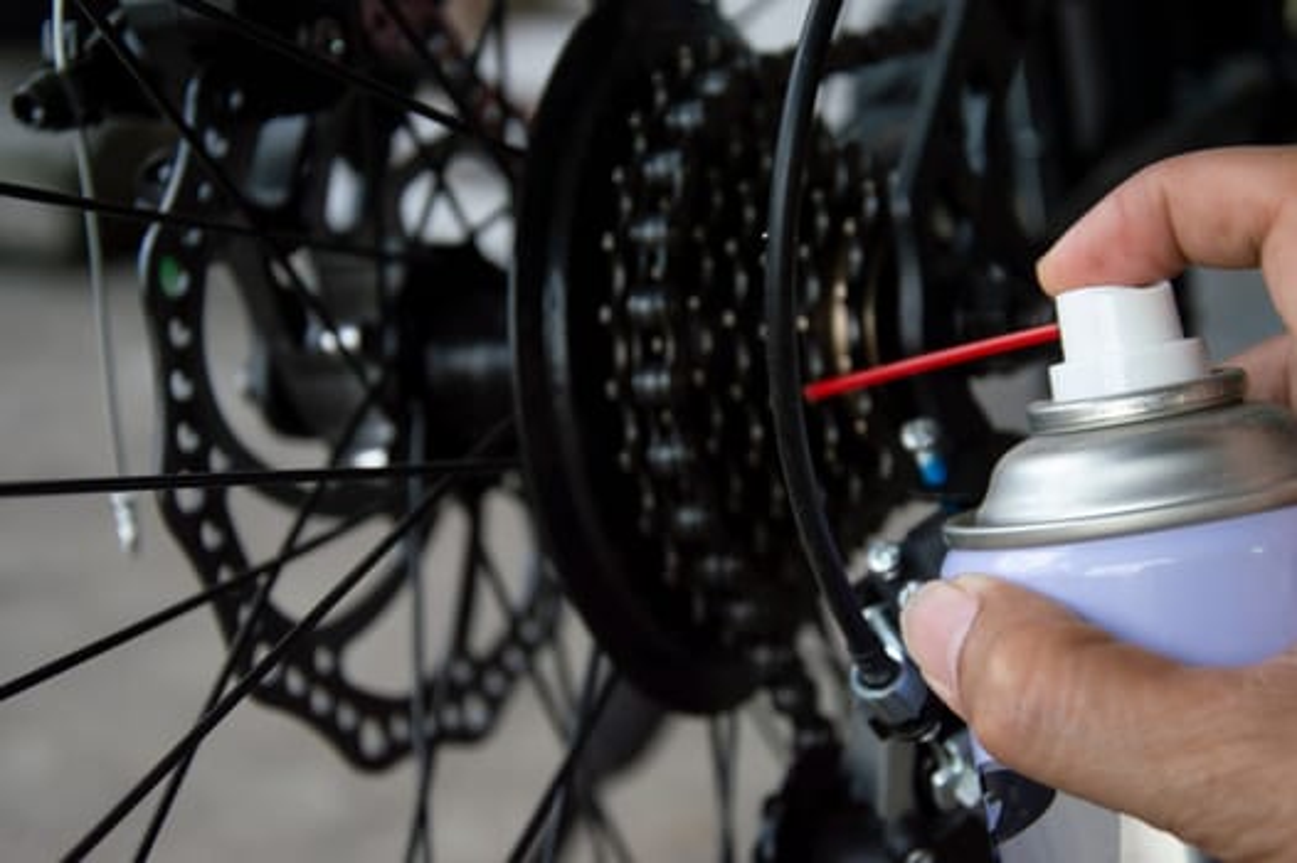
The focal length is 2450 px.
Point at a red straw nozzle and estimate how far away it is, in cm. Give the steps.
Position in the image: (930, 363)
Edge pixels: (802, 393), (1056, 331)
Apparent span = sqrt((1056 - 802)^2 + (393 - 331)^2) = 261 px
True span: about 5.4 cm
Depth = focal length * true span / apparent span = 2450 * 5.4 / 261 = 50.7 cm
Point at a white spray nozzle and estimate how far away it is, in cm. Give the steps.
Position in the image: (1123, 343)
Edge pixels: (1063, 346), (1199, 339)
Apparent span = sqrt((1199 - 1063)^2 + (346 - 339)^2) = 136 px
True span: about 2.4 cm
Depth = focal length * true span / apparent span = 2450 * 2.4 / 136 = 43.2 cm
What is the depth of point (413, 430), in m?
0.631
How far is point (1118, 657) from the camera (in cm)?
39.9
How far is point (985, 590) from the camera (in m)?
0.416
